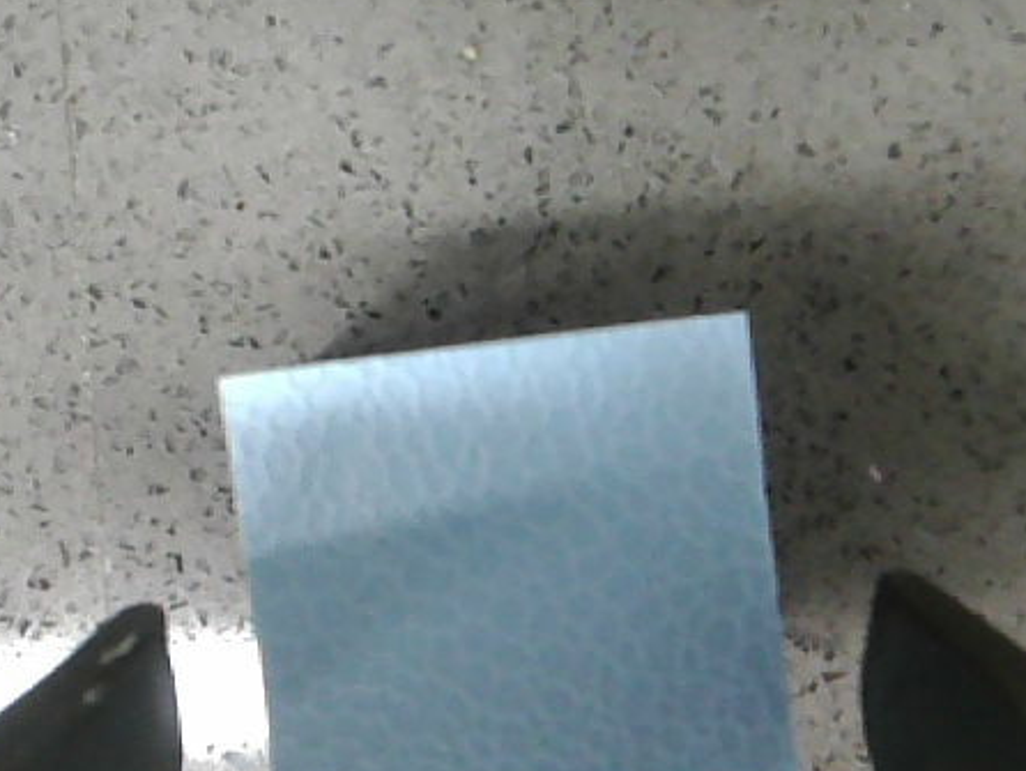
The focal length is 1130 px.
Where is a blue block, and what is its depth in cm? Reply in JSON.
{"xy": [507, 542], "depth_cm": 12.8}
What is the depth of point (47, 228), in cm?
18.5
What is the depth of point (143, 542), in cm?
18.7
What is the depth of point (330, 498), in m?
0.127
